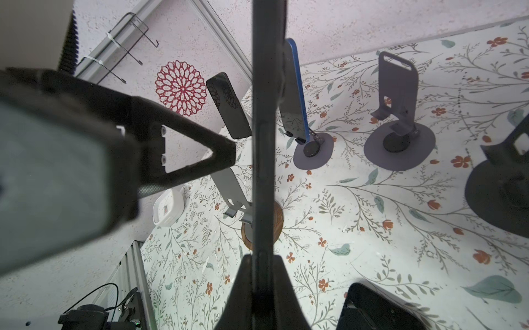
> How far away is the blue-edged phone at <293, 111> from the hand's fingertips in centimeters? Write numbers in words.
Twenty-four centimetres
